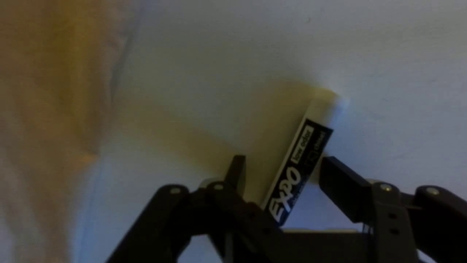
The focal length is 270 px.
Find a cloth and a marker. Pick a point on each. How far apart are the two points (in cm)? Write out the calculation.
Cloth: at (54, 128), depth ≈ 16.1 cm
Marker: at (301, 157), depth ≈ 15.1 cm
Difference in the image plane ≈ 14.6 cm
Depth difference = 16.1 - 15.1 = 1.0 cm
Distance = √(difference in the image plane² + depth difference²) = √(14.6² + 1.0²) = 14.6 cm
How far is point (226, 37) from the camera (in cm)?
14.8
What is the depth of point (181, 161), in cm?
16.8
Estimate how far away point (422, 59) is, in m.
0.151
